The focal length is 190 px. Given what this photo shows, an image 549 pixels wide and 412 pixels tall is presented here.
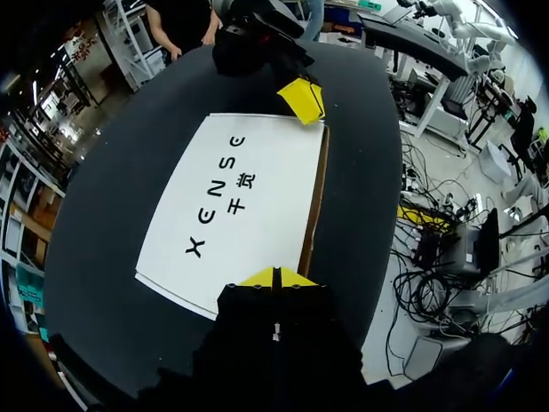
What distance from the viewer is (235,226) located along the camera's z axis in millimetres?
134

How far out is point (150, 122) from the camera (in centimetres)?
28.4

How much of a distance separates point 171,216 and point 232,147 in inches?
3.46

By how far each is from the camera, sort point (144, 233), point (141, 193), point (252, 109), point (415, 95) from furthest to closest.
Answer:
1. point (415, 95)
2. point (252, 109)
3. point (141, 193)
4. point (144, 233)

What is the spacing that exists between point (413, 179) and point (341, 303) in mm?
1198

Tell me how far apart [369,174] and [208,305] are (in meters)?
0.201

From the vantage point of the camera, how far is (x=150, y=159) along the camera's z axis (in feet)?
0.781

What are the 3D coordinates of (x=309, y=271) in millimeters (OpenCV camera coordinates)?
(31, 58, 157)

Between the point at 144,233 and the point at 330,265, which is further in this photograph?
the point at 144,233

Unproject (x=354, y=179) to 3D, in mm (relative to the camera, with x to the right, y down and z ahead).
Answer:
(86, -28, 188)

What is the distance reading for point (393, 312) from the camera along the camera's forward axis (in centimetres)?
63.0

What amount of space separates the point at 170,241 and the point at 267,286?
0.327ft

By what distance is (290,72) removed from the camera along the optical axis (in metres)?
0.128

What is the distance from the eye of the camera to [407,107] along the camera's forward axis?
1.155 metres

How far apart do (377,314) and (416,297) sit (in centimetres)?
21.7

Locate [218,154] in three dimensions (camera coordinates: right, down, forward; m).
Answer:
(-0.056, -0.051, 0.176)

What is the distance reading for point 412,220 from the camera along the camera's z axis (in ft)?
2.739

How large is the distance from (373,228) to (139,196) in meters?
0.292

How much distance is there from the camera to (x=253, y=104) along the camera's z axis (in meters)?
0.256

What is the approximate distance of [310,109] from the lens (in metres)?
0.146

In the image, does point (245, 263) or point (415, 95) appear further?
point (415, 95)

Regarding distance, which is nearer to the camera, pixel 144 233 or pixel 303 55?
pixel 303 55

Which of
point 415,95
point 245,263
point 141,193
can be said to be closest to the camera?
point 245,263
